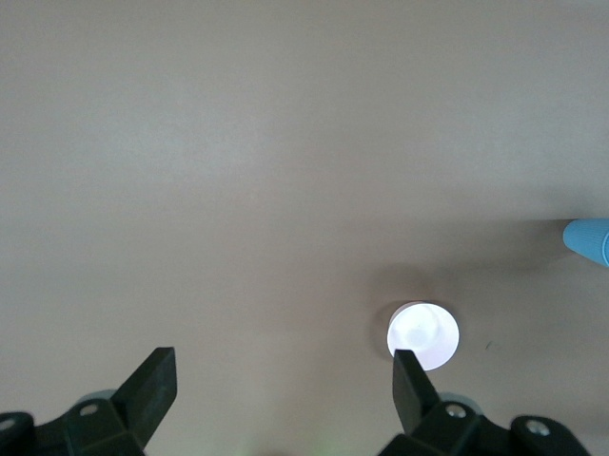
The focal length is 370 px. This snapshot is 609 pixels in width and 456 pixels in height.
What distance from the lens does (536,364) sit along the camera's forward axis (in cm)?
66.0

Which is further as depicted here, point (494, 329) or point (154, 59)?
point (494, 329)

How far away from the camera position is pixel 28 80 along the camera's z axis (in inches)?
23.83

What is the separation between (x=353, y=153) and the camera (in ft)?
2.008

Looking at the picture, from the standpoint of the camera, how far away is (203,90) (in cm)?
60.2

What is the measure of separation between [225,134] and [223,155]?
0.114 ft

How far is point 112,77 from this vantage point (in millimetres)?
602

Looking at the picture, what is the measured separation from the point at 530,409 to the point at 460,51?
2.117 ft

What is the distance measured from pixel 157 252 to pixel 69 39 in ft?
1.226

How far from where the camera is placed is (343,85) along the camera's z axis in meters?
0.596

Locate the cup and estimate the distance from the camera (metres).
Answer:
(588,238), 0.560 metres

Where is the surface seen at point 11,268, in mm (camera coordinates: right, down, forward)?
(-529, 65, 654)

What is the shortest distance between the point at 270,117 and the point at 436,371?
536mm

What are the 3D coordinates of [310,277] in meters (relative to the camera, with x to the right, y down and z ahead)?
(0.006, 0.080, 0.645)

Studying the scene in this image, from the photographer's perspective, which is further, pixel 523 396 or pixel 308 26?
pixel 523 396

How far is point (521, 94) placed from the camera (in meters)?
0.593

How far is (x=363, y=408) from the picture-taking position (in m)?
0.679
